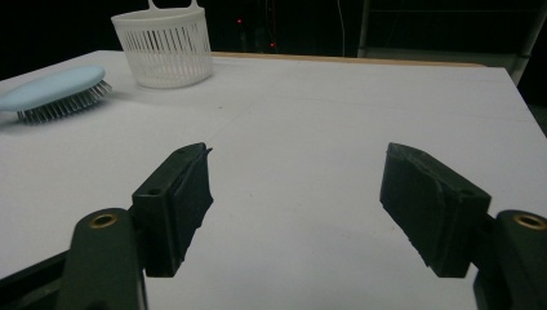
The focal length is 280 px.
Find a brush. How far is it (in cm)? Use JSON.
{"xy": [57, 94], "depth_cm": 33.0}
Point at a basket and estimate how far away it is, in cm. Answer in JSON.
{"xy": [161, 34], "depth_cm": 35.7}
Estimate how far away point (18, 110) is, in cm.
32.4
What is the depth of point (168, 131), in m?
0.30
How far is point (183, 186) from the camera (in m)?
0.08
